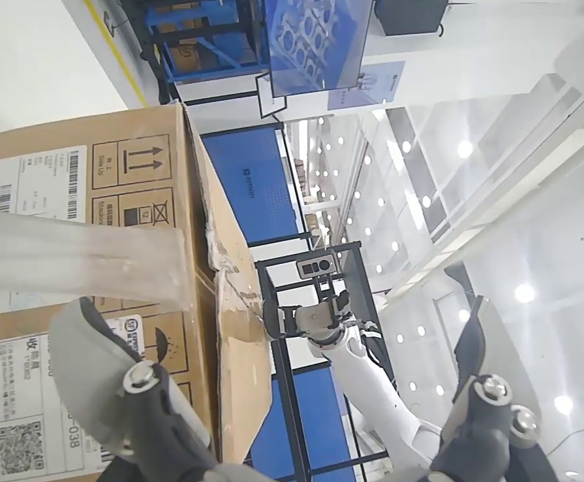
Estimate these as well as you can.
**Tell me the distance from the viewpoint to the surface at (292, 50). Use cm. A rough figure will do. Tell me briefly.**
Relative to the camera, the surface at (292, 50) sits at a depth of 268 cm.

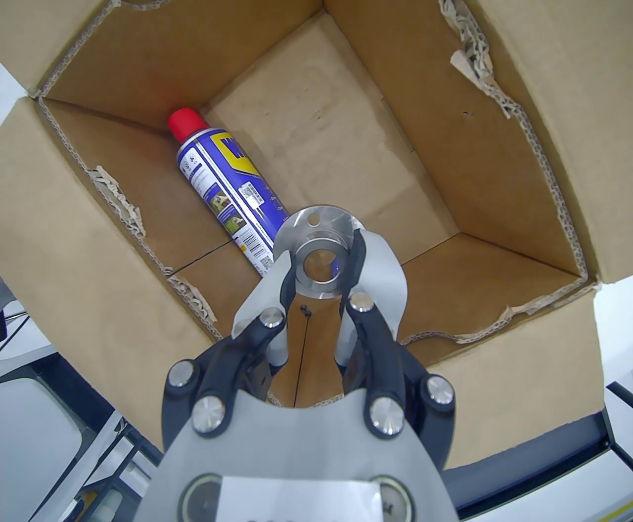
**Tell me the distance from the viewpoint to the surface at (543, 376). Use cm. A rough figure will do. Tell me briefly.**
Relative to the camera, the surface at (543, 376) sits at a depth of 15 cm.

